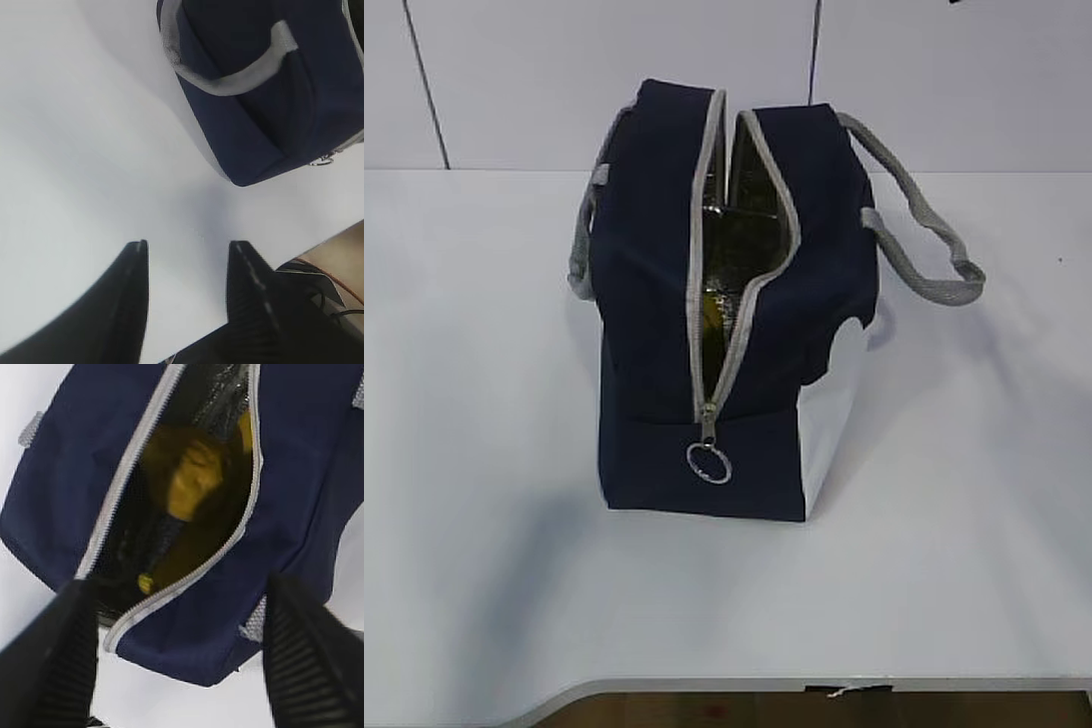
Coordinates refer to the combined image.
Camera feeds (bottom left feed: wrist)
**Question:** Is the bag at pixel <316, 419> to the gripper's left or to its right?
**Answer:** right

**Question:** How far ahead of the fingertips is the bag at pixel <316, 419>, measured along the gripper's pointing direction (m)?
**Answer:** 0.131 meters

